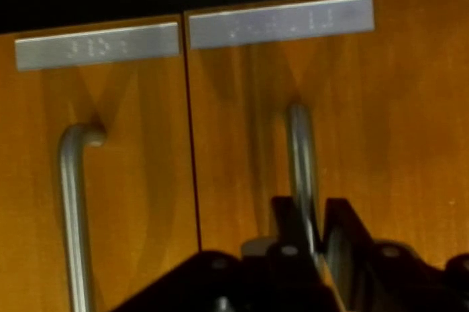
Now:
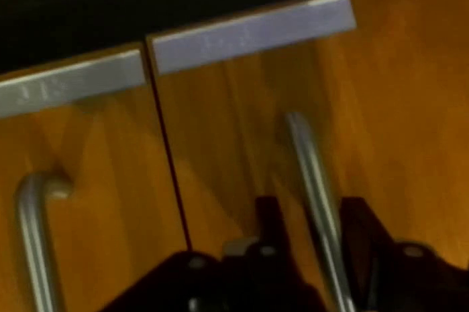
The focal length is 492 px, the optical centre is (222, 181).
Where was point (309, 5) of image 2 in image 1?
[334, 2]
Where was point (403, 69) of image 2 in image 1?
[408, 76]
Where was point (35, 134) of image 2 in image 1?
[79, 86]
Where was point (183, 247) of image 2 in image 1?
[191, 206]
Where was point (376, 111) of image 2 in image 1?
[376, 111]
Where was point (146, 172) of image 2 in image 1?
[169, 134]
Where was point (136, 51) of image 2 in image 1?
[174, 23]
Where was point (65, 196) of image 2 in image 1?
[99, 145]
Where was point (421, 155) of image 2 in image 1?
[408, 156]
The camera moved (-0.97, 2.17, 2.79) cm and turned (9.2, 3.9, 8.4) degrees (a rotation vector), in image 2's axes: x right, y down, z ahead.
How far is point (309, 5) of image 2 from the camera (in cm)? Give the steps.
Same point in image 1: (334, 2)
Lens distortion: small
Without the rotation = (334, 2) rotated by (-9.2, -3.9, -8.4) degrees = (275, 77)
Shift in y = 77 − 5 = 72 px
Pixels from centre = 77 − 181 = -104 px
Depth = (focal length × move down − pixels from centre × move ahead) / shift = (492 × 2.17 − (-104) × 2.79) / 72 = (1067.64 − (-290.16)) / 72 = 1357.8 / 72 = 18.9 cm
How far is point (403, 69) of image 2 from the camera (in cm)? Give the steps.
Same point in image 1: (408, 76)
Lens distortion: small
Without the rotation = (408, 76) rotated by (-9.2, -3.9, -8.4) degrees = (356, 135)
Shift in y = 135 − 69 = 66 px
Pixels from centre = 135 − 181 = -46 px
Depth = (focal length × move down − pixels from centre × move ahead) / shift = (492 × 2.17 − (-46) × 2.79) / 66 = (1067.64 − (-128.34)) / 66 = 1195.98 / 66 = 18.1 cm
